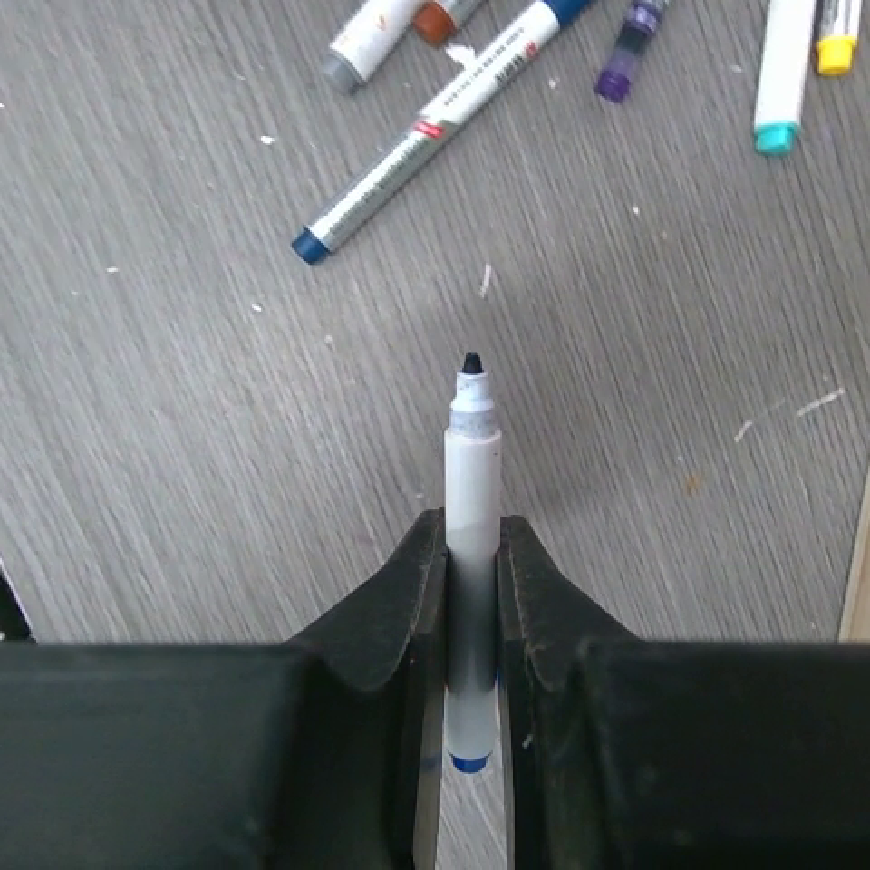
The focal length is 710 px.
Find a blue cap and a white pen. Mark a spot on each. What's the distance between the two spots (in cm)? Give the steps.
Blue cap: pixel (773, 136), depth ≈ 20.8 cm
White pen: pixel (789, 86), depth ≈ 20.5 cm
Offset across the image ≈ 1.4 cm
Depth offset = 20.8 − 20.5 = 0.3 cm
Straight-line distance = √(offset across the image² + depth offset²) = √(1.4² + 0.3²) = 1.4 cm
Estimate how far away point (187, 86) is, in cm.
20.7
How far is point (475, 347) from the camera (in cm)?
22.2
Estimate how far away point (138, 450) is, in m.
0.221
